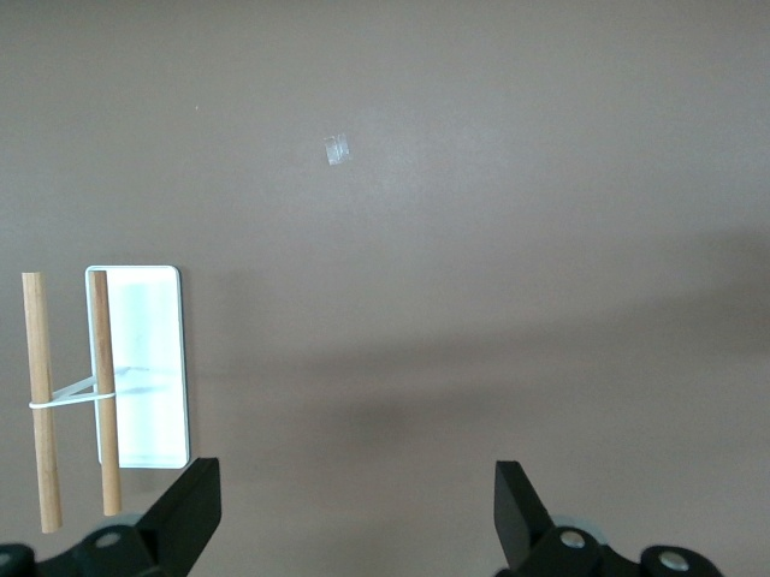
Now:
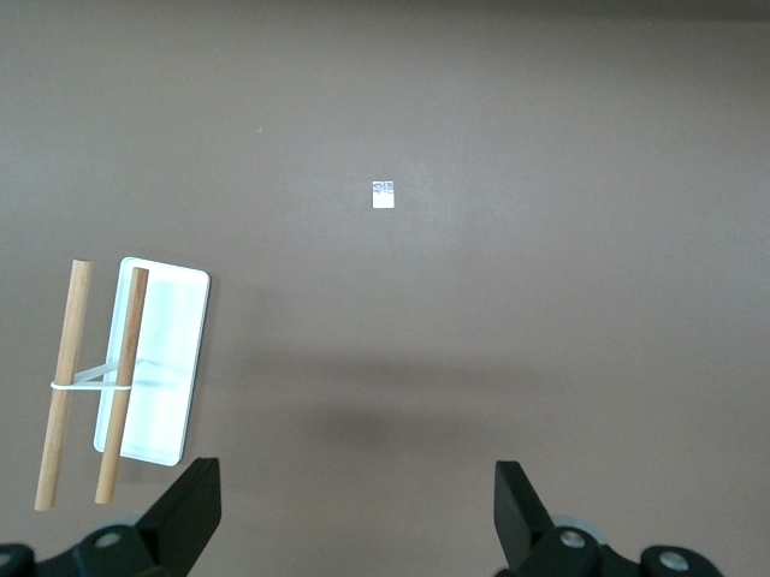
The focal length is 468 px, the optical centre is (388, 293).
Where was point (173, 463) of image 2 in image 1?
[182, 466]
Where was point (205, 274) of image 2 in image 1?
[172, 268]
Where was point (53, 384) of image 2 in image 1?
[31, 403]
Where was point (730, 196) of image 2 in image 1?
[702, 77]
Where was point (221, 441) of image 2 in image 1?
[226, 438]
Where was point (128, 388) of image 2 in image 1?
[111, 396]
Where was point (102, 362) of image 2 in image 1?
[87, 376]
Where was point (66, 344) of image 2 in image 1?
[35, 361]
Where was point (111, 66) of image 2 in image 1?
[27, 70]
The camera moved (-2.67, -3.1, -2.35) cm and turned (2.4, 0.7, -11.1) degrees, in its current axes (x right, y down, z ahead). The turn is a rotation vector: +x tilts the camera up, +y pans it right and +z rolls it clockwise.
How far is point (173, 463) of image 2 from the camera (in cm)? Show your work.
In image 1: (182, 466)
Lens distortion: small
With the camera's turn undone = (182, 466) rotated by (-2.4, -0.7, 11.1) degrees = (140, 445)
Parallax in x = 140 − 173 = -33 px
Pixels from centre = 140 − 388 = -248 px
Depth = (focal length × move right − pixels from centre × move ahead) / parallax = (468 × (-2.67) − (-248) × (-2.35)) / (-33) = (-1249.56 − 582.8) / (-33) = -1832.36 / (-33) = 55.5 cm
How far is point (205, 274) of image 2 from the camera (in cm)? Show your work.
In image 1: (172, 268)
Lens distortion: small
With the camera's turn undone = (172, 268) rotated by (-2.4, -0.7, 11.1) degrees = (173, 246)
Parallax in x = 173 − 205 = -32 px
Pixels from centre = 173 − 388 = -215 px
Depth = (focal length × move right − pixels from centre × move ahead) / parallax = (468 × (-2.67) − (-215) × (-2.35)) / (-32) = (-1249.56 − 505.25) / (-32) = -1754.81 / (-32) = 54.8 cm
